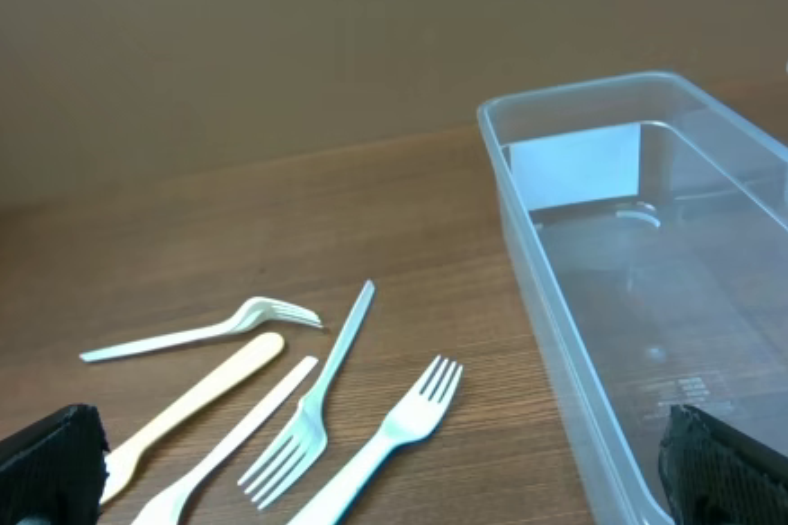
Am I, at my fingertips, closer than 0.57 m to the white handle near x=263, y=349? Format: JSON
=> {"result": true}
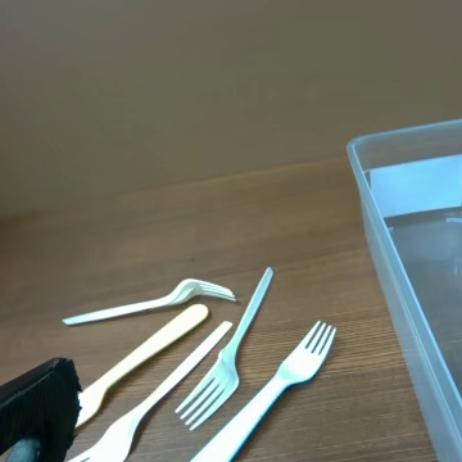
Am I, at my fingertips, closer than 0.4 m to the white handle near x=189, y=320? Format: JSON
=> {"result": true}
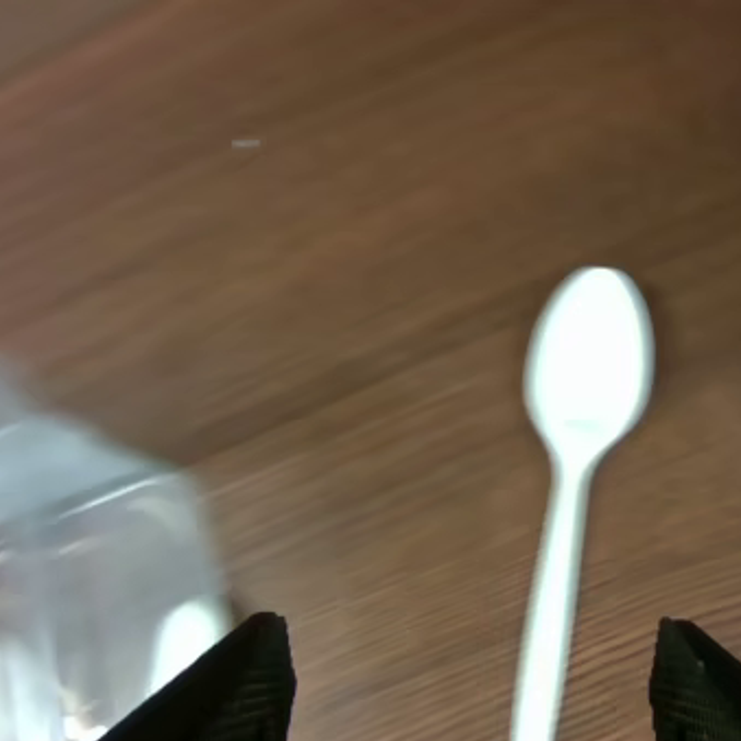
Am I, at my fingertips, closer than 0.07 m to the white handle? Format: JSON
=> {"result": false}
